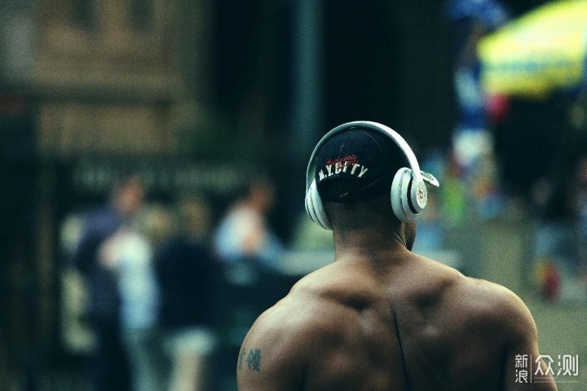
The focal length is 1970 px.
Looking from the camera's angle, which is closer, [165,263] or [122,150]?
[165,263]

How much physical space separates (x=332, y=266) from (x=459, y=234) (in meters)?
12.5

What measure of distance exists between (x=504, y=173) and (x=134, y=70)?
29.9 feet

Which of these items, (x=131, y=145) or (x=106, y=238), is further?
(x=131, y=145)

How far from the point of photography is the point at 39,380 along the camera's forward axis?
18.1m

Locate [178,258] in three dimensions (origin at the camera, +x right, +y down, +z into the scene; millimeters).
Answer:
(-1025, 565, 17591)

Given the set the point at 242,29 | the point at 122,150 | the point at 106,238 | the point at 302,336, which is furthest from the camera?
the point at 242,29

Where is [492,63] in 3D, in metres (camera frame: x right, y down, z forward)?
(2.08, -1.38, 20.54)

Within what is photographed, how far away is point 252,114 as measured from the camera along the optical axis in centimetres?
3863

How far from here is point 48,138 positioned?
30509 millimetres

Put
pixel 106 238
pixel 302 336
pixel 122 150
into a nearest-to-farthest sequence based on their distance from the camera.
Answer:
pixel 302 336, pixel 106 238, pixel 122 150

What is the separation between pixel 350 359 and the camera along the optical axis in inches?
206

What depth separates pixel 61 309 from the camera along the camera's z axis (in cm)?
1893

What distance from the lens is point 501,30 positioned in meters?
21.0

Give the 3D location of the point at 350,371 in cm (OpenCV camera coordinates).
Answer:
(15, 47, 520)

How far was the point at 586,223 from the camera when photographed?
19.1 metres

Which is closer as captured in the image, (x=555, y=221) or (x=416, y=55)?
(x=555, y=221)

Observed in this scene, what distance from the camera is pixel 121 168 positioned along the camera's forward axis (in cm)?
2152

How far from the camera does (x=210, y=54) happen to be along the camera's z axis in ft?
125

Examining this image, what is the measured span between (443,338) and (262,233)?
14.5 metres

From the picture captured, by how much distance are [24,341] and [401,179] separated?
13.2 metres

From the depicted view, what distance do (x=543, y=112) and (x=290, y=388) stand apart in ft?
76.9

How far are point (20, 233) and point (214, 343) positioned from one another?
241cm
